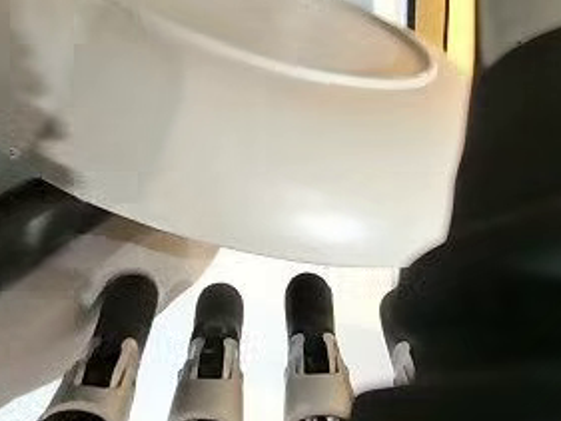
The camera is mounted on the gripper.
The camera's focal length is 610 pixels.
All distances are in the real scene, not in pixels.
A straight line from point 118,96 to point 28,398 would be 6.7 cm long.
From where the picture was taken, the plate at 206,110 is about 12.9 cm away.
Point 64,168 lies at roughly 12.5 cm from the camera.
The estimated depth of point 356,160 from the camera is 13.5 cm.
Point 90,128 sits 12.6 cm from the camera.
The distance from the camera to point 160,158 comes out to 12.6 cm.
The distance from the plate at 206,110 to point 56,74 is 3.4 cm.
